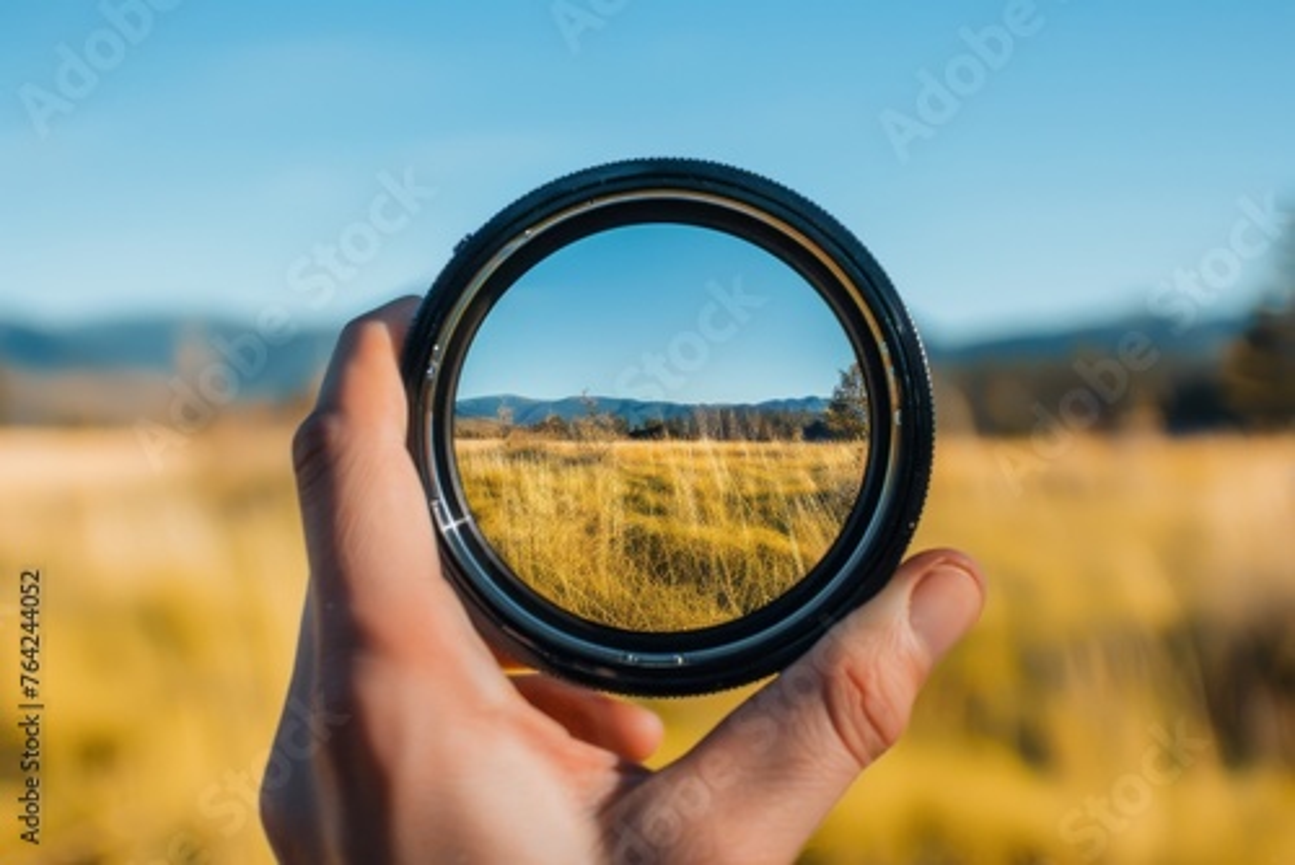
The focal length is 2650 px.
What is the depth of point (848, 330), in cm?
41.0
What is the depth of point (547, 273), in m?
0.41
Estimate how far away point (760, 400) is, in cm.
41.7
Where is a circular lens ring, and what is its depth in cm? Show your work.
Location: (863, 330)
Opposite edges: (625, 164), (723, 687)
Size in the image = √((723 - 625)² + (687 - 164)²) = 532 px
Real size ≈ 8.2 cm
Distance = focal length · real size / size in the image = 2650 · 8.2 / 532 = 40.8 cm
